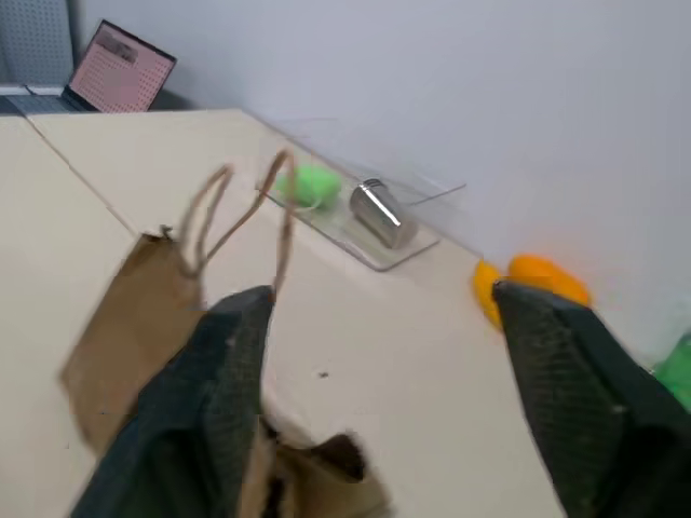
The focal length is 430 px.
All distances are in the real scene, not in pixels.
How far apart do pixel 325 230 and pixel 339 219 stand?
40 mm

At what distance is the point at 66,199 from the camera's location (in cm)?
48.7

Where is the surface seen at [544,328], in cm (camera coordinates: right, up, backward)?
(3.8, -1.3, -7.9)

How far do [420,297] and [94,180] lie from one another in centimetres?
43.3

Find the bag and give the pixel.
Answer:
(135, 324)

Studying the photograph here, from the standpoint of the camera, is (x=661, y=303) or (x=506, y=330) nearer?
(x=506, y=330)

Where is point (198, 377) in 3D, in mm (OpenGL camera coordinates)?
(-22, -18, -65)

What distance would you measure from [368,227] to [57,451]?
42.6cm

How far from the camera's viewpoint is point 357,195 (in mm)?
586

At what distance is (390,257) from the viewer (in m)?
0.565

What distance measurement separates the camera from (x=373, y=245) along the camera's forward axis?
1.889ft

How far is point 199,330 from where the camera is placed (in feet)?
0.254

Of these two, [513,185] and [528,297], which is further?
[513,185]

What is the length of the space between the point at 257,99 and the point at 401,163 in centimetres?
36.4

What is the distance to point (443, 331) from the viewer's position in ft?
1.543

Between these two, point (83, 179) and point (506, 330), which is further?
point (83, 179)

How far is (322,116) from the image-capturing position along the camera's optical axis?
29.88 inches

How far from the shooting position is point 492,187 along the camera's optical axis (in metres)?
0.592
